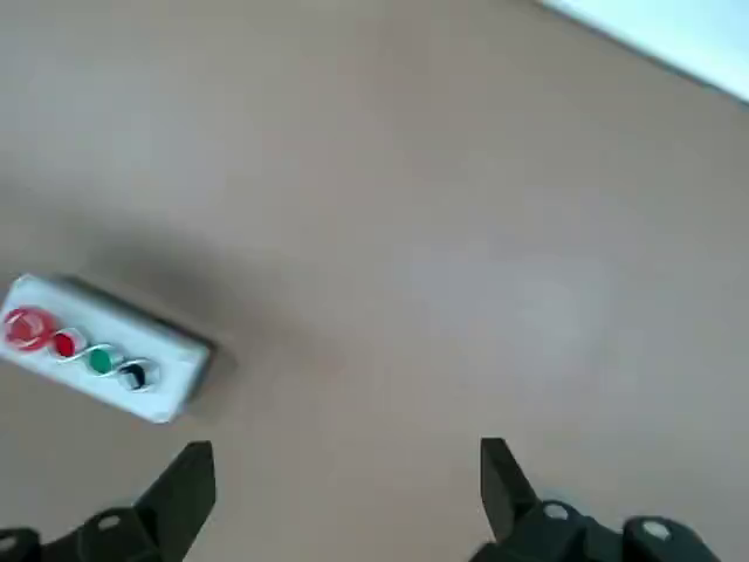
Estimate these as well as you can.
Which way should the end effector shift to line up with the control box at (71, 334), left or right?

left

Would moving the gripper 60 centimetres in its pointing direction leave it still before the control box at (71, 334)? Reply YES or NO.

NO.

